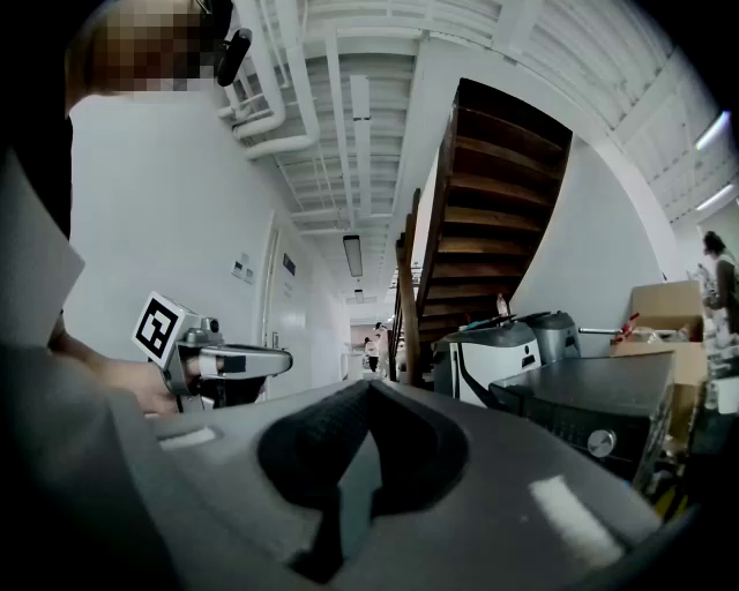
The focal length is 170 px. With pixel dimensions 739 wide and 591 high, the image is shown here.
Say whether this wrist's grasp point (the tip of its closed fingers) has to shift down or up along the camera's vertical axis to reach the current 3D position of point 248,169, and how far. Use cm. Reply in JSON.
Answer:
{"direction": "up", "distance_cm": 93.7}

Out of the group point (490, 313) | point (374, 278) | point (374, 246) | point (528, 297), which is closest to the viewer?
point (528, 297)

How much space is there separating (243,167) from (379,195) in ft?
4.534

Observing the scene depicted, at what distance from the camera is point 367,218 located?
1807 mm

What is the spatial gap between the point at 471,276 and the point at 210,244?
2111mm

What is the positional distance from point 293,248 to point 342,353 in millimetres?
2441

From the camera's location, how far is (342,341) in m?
3.565

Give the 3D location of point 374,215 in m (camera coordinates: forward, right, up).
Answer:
(1.784, 0.059, 0.862)

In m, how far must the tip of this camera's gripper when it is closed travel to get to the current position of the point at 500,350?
1.012

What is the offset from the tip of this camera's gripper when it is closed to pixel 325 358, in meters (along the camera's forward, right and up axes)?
(2.570, -0.707, -0.977)

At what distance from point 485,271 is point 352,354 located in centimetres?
301.2

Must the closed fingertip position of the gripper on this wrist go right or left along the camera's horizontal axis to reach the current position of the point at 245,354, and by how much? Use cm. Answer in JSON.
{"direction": "left", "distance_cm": 12.9}

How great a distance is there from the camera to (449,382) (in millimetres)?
1055

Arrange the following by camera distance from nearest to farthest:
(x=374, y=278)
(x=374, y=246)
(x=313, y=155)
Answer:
1. (x=313, y=155)
2. (x=374, y=246)
3. (x=374, y=278)

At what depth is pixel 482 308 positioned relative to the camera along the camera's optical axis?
80.22 inches

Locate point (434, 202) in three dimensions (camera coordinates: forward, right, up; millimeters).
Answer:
(1288, 540, 762)

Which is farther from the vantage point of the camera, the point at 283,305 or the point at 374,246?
the point at 374,246

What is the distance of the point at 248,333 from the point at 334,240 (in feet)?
6.317

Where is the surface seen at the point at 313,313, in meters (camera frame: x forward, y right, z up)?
(2.325, -0.767, -0.256)

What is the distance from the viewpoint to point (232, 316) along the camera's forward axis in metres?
0.854

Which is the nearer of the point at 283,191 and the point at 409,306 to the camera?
the point at 283,191

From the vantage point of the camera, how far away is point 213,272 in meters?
0.718

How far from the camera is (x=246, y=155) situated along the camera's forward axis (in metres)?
0.837

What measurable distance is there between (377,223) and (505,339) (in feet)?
6.547

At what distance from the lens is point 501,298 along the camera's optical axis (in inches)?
43.05

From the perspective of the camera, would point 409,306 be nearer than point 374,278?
Yes

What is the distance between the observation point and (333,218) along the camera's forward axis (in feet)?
5.839
